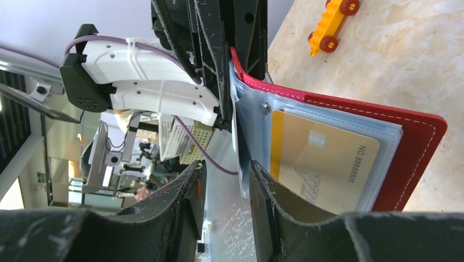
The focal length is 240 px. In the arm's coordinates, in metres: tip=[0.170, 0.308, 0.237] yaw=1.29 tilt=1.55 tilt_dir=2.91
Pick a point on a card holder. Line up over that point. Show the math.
Card holder: pixel (422, 125)
Spot straight below the gripper: (434, 214)
Error right in the image: about 0.086 m (measured in the arm's xy plane; from this camera angle, the point appears left of the landing spot)
Error up in the image: about -0.014 m (measured in the arm's xy plane; from this camera angle, the point appears above the landing spot)
Image right, in the arm's axes = (cos(yaw), sin(yaw)) = (cos(1.29), sin(1.29)) = (0.277, 0.961)
Image up, in the arm's axes = (-sin(yaw), cos(yaw)) = (-0.961, 0.277)
Move = error right * image right + error up * image up = 0.086 * (0.277, 0.961) + (-0.014) * (-0.961, 0.277) = (0.037, 0.079) m
Goal = tip + move = (0.170, 0.308) + (0.037, 0.079) = (0.207, 0.387) m
Length of the move = sqrt(0.037^2 + 0.079^2) = 0.087 m
Lined up before moving (within 0.02 m)? 0.087 >= 0.02, so no
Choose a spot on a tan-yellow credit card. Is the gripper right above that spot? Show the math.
Tan-yellow credit card: pixel (323, 155)
Spot straight below the gripper: (434, 214)
Error right in the image: about 0.045 m (measured in the arm's xy plane; from this camera angle, the point appears left of the landing spot)
Error up in the image: about -0.010 m (measured in the arm's xy plane; from this camera angle, the point appears above the landing spot)
Image right, in the arm's axes = (cos(yaw), sin(yaw)) = (cos(1.29), sin(1.29)) = (0.277, 0.961)
Image up, in the arm's axes = (-sin(yaw), cos(yaw)) = (-0.961, 0.277)
Move = error right * image right + error up * image up = 0.045 * (0.277, 0.961) + (-0.010) * (-0.961, 0.277) = (0.022, 0.040) m
Goal = tip + move = (0.170, 0.308) + (0.022, 0.040) = (0.192, 0.348) m
Length of the move = sqrt(0.022^2 + 0.040^2) = 0.046 m
Lined up (within 0.02 m)? 0.046 >= 0.02, so no
